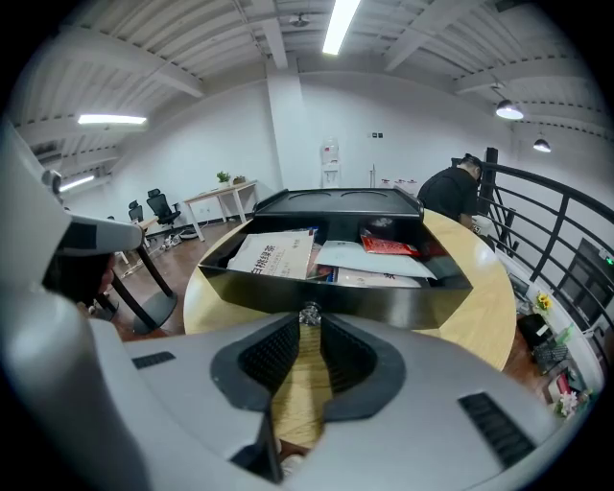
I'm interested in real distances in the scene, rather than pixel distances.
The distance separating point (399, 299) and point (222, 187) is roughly 2.9m.
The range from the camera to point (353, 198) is 0.2m.
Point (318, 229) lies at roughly 0.2m from the camera.
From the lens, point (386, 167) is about 2.4m away.
